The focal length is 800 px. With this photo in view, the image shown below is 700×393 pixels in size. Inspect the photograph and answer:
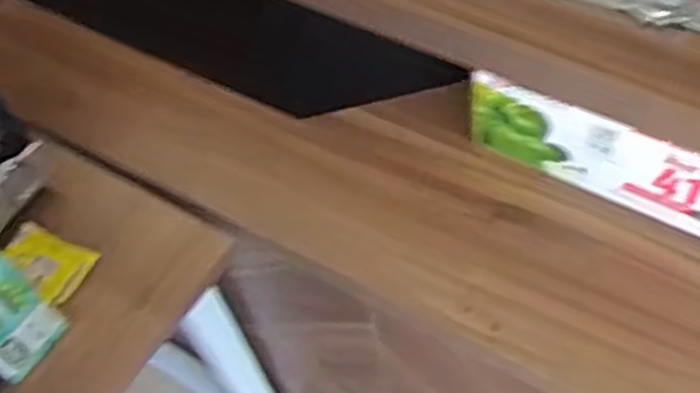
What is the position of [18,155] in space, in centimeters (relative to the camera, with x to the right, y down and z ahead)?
(-35.1, -4.3, 88.2)

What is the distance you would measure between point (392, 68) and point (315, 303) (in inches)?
12.74

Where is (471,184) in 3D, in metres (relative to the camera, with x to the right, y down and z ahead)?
(0.142, -0.014, 0.934)

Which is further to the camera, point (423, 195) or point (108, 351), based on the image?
point (423, 195)

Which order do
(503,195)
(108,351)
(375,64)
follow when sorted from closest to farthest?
(108,351)
(503,195)
(375,64)

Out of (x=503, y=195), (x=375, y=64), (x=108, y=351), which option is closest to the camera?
(x=108, y=351)

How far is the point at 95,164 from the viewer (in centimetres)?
93.8

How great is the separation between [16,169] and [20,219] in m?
0.06

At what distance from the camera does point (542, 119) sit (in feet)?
2.78

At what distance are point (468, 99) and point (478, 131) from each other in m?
0.04

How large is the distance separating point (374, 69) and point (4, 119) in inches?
16.98

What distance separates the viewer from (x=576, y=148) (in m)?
0.85

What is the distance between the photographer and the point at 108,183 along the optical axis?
932mm

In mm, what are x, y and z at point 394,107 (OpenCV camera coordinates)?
(53, -106, 960)

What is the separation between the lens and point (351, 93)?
3.435 ft

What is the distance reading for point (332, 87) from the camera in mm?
1047

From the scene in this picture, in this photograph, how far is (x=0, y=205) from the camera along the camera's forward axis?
0.90 meters

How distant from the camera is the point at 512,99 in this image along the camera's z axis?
84.8 cm

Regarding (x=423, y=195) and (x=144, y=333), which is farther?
(x=423, y=195)

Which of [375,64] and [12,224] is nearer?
[12,224]

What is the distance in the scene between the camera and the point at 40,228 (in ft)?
2.95

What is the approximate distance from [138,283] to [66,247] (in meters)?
0.10

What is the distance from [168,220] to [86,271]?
105 millimetres
